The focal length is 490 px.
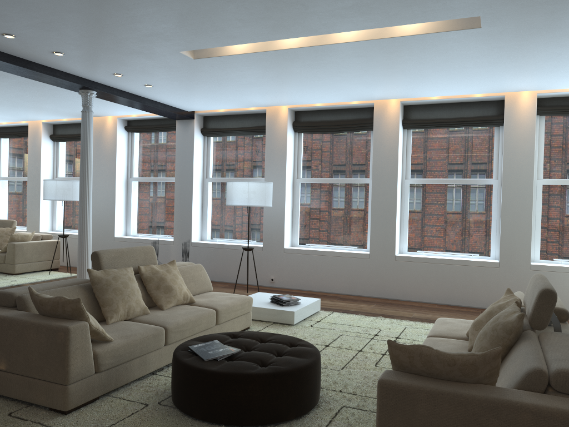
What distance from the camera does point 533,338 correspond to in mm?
2747

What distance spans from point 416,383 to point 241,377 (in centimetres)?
116

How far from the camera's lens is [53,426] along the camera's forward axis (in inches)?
117

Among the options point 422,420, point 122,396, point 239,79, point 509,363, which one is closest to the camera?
point 422,420

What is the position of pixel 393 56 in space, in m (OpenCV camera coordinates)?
(1.16, -1.66, 5.24)

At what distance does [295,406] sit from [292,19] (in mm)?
3110

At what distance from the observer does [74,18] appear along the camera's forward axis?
437 cm

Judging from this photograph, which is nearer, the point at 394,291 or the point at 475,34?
the point at 475,34

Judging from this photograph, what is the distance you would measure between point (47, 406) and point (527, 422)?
2.79m

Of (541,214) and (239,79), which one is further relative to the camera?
(541,214)

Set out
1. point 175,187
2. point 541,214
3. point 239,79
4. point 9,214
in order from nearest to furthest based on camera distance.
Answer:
point 239,79
point 541,214
point 175,187
point 9,214

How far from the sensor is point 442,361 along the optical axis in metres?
2.27

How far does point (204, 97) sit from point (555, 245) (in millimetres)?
5527

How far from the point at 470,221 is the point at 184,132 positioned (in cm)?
514

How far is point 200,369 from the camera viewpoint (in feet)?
10.1

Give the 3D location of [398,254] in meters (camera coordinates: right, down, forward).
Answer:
(1.74, 0.63, 7.55)

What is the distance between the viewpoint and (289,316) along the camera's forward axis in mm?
5621

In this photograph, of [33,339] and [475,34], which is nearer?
[33,339]

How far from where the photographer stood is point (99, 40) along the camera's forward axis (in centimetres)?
496

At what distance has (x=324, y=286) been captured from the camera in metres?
7.93

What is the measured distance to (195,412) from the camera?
3093 mm

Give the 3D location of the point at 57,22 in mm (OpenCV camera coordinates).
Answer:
(-2069, -1740, 4491)

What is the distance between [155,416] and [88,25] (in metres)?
3.47
